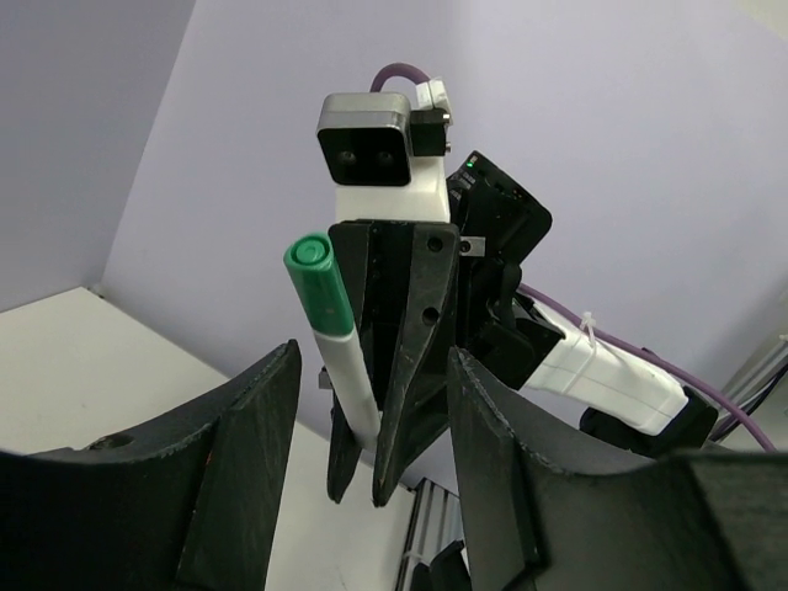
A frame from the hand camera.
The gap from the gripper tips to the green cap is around 4.8 cm.
